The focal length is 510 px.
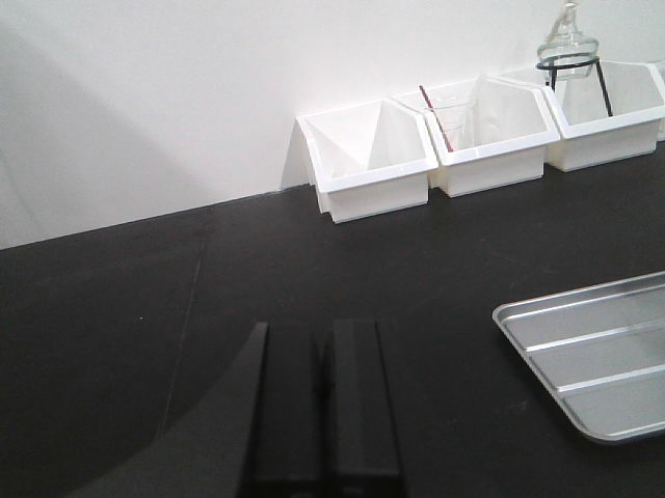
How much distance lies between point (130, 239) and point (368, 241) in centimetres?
38.3

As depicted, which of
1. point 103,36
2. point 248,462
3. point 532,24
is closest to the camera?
point 248,462

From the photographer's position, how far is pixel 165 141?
811mm

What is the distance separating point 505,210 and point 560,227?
7.6 centimetres

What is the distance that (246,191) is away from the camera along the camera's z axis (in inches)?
33.67

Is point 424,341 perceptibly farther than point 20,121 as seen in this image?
No

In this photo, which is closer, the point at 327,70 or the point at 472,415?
the point at 472,415

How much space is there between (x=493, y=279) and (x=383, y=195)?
0.721ft

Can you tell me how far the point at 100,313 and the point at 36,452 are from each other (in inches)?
8.04

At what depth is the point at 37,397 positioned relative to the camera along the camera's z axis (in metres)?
0.440

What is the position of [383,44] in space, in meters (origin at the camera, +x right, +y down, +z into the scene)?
(0.093, -0.282, 0.796)

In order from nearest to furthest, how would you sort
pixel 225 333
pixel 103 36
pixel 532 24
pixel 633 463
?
pixel 633 463 < pixel 225 333 < pixel 103 36 < pixel 532 24

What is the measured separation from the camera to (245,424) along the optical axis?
0.251ft

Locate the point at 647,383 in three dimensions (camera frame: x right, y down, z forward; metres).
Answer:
(0.204, 0.100, 0.325)

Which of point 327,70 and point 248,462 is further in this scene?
point 327,70

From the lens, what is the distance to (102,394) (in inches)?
16.84

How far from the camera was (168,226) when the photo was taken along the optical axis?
793 mm

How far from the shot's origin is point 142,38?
0.754m

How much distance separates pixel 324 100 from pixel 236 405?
2.522 ft

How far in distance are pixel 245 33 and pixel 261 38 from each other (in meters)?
0.024

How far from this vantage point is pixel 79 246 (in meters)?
0.786

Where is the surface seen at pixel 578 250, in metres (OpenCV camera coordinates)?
(0.245, 0.024, 0.497)

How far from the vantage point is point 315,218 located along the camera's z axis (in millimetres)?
708
